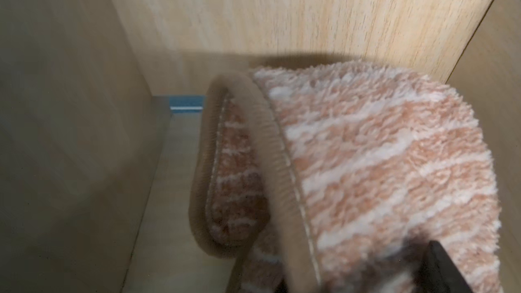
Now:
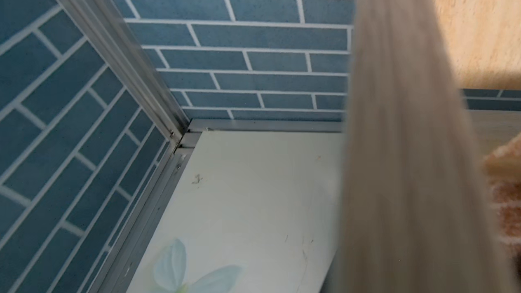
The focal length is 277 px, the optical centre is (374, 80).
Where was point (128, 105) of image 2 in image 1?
out of view
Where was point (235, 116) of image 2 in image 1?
hidden
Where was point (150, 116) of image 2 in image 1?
out of view
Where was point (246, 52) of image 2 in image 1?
hidden
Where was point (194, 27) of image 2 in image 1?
out of view
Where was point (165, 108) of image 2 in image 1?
out of view
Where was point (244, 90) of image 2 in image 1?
hidden
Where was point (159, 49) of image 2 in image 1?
out of view
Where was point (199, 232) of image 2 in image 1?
out of view
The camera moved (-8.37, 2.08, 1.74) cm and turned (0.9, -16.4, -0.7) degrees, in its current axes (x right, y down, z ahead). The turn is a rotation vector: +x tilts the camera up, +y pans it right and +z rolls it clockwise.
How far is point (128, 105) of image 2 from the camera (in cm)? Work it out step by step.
Same point in image 1: out of view, so can't triangulate
Depth ≈ 40.4 cm
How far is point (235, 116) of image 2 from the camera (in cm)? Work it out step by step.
Same point in image 1: hidden, so can't triangulate
Depth ≈ 49.9 cm
